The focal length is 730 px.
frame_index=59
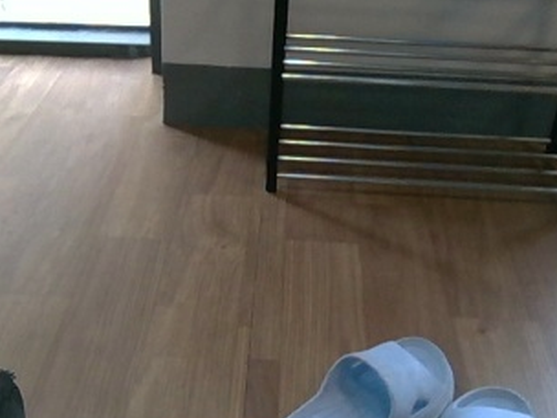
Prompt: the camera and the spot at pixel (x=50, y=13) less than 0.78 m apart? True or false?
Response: false

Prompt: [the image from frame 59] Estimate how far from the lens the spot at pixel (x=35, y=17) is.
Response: 1.873 m

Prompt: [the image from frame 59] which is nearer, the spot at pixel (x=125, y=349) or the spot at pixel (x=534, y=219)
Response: the spot at pixel (x=125, y=349)

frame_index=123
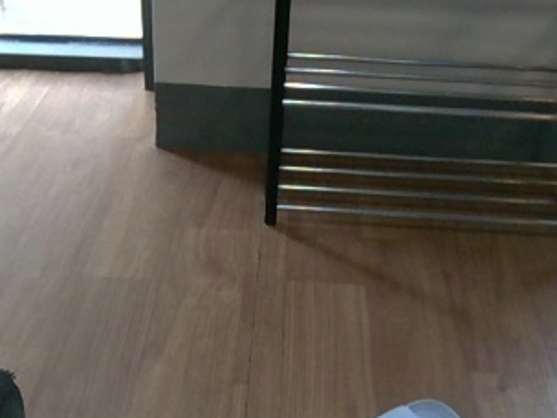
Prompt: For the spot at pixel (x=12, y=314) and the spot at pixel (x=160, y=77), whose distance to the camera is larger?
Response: the spot at pixel (x=160, y=77)

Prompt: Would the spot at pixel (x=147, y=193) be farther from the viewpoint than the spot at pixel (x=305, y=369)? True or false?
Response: true

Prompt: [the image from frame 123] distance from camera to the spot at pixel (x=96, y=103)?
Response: 1.443 m

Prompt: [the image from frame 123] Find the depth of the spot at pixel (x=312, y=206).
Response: 1.096 m

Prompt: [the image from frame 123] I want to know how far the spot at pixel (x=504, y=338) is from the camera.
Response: 0.858 m

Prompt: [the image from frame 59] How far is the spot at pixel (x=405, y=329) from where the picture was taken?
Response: 0.865 m

